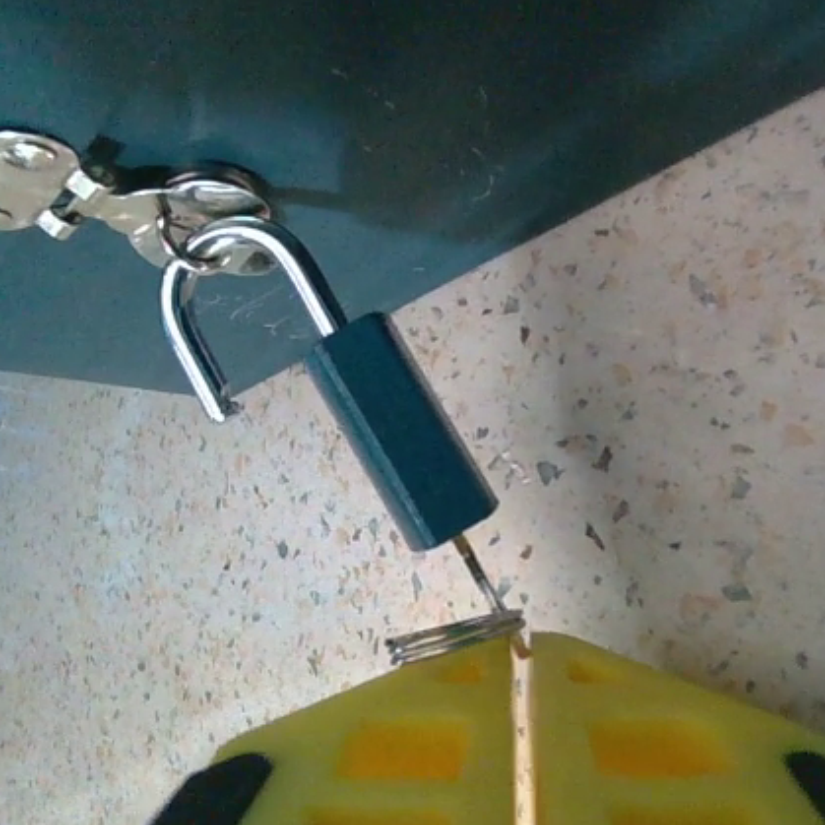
Input: does the small dark blue padlock near x=400, y=426 sit more than 10 millimeters away from the gripper's straight-ahead line? Return a boolean.
Output: true
Input: Is the thin key near x=485, y=585 farther than 30 millimeters from the gripper's fingertips by straight-line distance? Return a boolean.
Output: false
Input: For the thin key near x=485, y=585 to reach the blue painted tin near x=473, y=63, which vertical direction in the image does it need to move?
Output: up
